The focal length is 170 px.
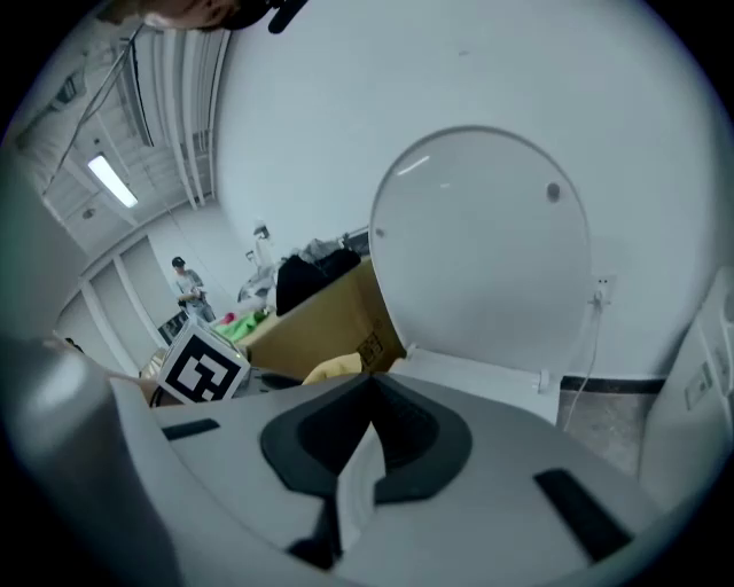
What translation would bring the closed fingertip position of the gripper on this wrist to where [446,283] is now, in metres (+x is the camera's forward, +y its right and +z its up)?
(0.169, 0.132, 0.063)

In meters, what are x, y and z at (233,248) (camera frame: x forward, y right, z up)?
(2.534, -2.434, 0.735)

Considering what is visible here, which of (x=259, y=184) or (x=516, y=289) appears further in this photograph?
(x=259, y=184)

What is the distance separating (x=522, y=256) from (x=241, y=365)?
33.1cm

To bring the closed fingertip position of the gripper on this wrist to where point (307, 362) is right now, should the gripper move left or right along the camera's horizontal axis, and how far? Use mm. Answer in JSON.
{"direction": "left", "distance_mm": 139}

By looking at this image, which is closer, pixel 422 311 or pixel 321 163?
pixel 422 311

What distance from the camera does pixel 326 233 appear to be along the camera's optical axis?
825 mm

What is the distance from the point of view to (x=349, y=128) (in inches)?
17.71

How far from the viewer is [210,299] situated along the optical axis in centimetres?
230.4

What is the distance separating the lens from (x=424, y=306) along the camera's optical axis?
1.078 feet

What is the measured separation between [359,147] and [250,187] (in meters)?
1.232

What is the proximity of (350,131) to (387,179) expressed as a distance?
408mm

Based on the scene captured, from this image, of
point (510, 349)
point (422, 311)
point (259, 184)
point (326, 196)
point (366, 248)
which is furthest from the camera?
point (259, 184)

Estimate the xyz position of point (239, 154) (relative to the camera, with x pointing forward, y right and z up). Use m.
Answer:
(1.003, -1.099, 1.128)

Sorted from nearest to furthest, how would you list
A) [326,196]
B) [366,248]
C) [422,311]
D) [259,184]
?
[422,311] → [366,248] → [326,196] → [259,184]

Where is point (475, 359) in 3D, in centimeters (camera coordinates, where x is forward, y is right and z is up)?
(30.0, 20.5, -13.8)

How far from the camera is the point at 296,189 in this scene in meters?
0.791

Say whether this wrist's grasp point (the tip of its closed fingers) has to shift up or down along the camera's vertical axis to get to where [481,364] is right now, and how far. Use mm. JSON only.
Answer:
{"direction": "down", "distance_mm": 93}

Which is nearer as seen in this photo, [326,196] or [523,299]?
[523,299]

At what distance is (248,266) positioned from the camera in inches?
105.10

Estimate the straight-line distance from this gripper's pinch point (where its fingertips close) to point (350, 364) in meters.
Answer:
0.127

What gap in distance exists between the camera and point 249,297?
19.54 inches

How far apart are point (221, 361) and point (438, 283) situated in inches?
12.07

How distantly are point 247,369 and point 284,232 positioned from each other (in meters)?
1.199

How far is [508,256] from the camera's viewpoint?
191mm

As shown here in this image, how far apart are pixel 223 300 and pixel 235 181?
2059 mm

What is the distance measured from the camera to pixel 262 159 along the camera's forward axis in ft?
2.785
